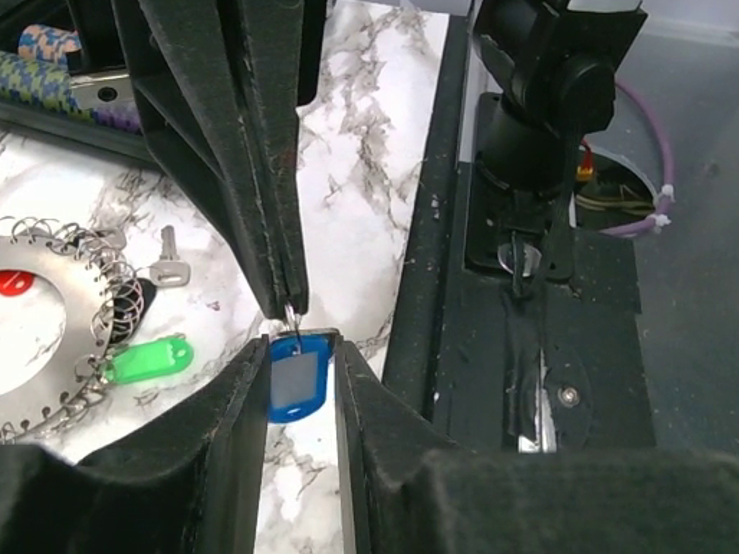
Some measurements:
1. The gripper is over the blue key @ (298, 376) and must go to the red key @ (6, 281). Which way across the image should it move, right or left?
Left.
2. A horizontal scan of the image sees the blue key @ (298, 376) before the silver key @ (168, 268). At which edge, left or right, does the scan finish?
Left.
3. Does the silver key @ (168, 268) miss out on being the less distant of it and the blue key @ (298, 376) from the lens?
Yes.
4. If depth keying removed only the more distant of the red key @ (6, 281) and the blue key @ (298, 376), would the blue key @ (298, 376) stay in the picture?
Yes.
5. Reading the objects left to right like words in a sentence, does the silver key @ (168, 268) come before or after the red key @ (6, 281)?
After.
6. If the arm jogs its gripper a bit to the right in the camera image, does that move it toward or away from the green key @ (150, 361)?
Away from.
